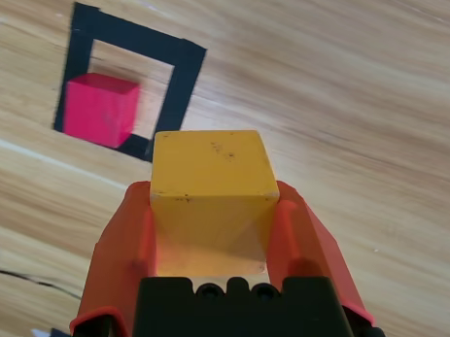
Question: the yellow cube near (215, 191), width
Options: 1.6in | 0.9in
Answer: 1.6in

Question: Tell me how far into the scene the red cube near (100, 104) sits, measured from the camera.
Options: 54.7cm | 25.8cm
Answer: 25.8cm

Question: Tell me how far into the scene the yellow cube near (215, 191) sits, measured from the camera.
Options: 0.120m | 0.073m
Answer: 0.120m

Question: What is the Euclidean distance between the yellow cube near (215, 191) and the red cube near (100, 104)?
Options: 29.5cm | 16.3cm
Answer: 16.3cm

